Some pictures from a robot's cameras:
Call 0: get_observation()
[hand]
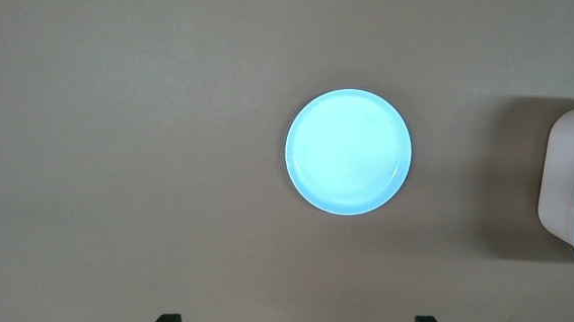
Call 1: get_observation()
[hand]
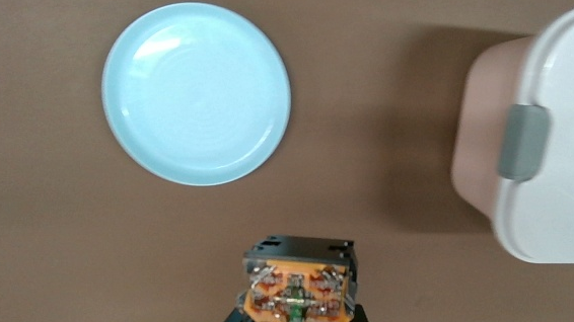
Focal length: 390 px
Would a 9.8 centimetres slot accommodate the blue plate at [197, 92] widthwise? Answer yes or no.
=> no
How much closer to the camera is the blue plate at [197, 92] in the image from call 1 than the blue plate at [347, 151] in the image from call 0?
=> 17.7 centimetres
